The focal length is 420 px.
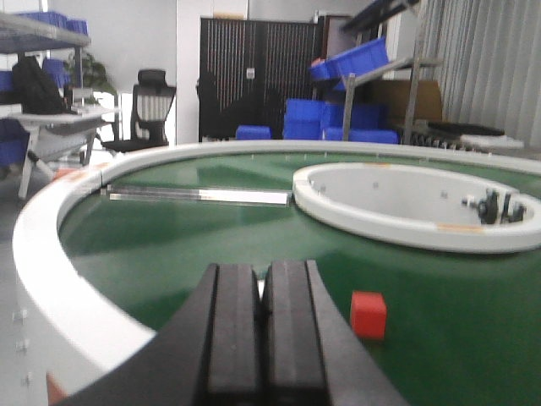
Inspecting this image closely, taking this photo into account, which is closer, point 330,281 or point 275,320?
point 275,320

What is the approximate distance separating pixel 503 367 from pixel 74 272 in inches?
19.52

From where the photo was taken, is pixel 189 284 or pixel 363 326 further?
pixel 189 284

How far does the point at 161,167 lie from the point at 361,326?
3.296ft

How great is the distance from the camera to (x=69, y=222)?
0.814 metres

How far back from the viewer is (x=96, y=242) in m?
0.720

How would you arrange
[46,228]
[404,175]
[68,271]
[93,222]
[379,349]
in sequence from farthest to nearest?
1. [404,175]
2. [93,222]
3. [46,228]
4. [68,271]
5. [379,349]

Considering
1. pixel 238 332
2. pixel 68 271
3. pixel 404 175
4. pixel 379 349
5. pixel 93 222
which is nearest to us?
pixel 238 332

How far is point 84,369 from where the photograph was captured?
37.8 cm

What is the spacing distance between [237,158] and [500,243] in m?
1.018

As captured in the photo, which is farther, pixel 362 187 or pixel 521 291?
pixel 362 187

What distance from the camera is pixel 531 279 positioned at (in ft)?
2.142

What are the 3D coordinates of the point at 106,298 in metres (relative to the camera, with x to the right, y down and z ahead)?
(-0.201, 0.147, 0.542)

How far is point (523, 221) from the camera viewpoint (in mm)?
951

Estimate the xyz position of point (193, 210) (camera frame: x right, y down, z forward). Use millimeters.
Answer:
(-150, 57, 916)

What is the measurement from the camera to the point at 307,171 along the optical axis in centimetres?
121.4

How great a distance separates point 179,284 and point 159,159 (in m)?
0.883

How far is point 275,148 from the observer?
1794mm

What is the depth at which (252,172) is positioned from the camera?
1348 mm

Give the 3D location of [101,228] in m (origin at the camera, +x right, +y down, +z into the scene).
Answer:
(-0.300, 0.083, 0.785)

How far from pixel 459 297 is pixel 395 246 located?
0.188 meters

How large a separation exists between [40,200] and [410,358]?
2.265ft

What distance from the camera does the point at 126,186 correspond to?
3.567 ft
